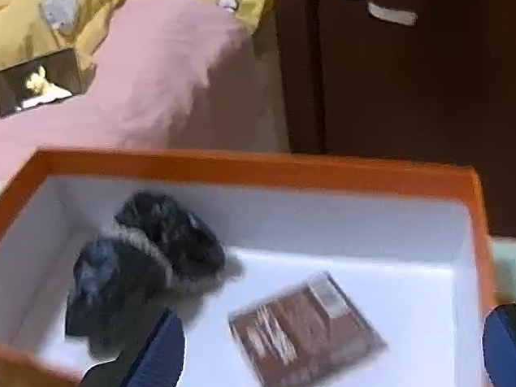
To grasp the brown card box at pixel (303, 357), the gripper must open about 6 centimeters.
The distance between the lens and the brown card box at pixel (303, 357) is 22 centimeters.
